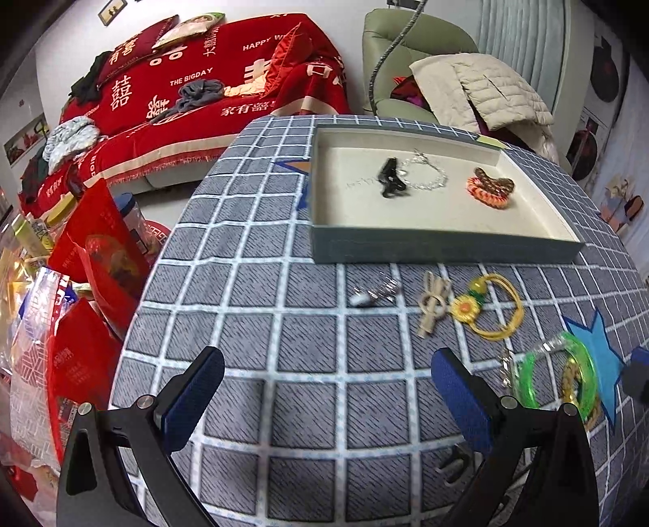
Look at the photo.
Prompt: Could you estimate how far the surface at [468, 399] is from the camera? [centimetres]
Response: Somewhere near 7.2 centimetres.

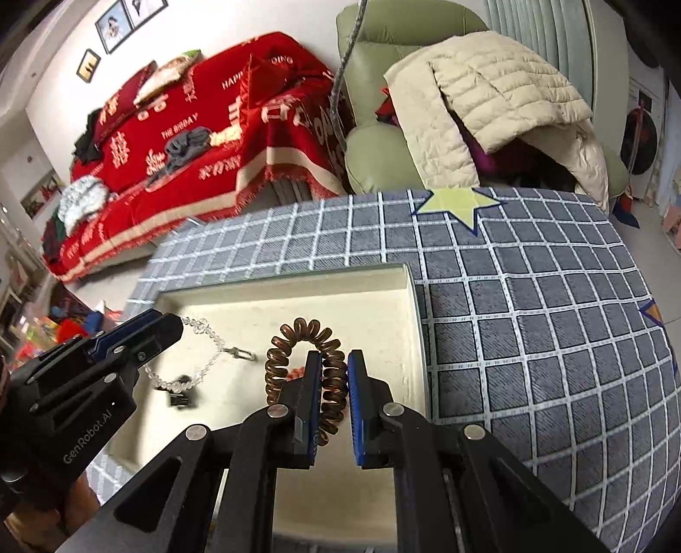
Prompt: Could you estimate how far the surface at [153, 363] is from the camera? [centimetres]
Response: Somewhere near 24.5 centimetres.

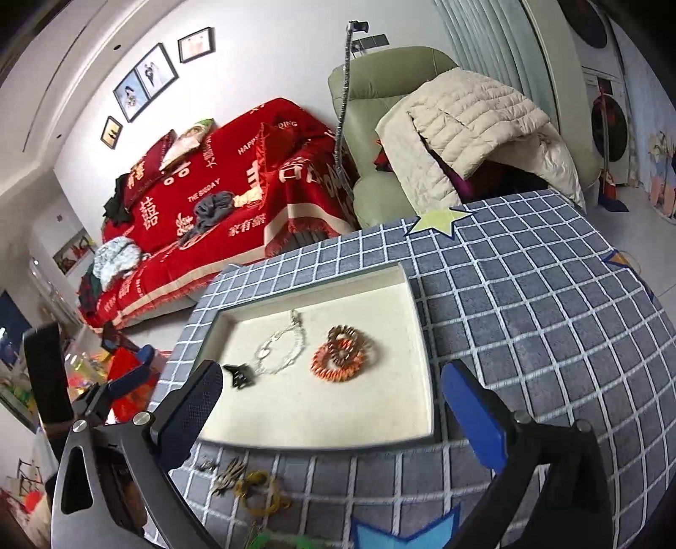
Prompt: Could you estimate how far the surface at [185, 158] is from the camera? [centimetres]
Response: Somewhere near 145.4 centimetres.

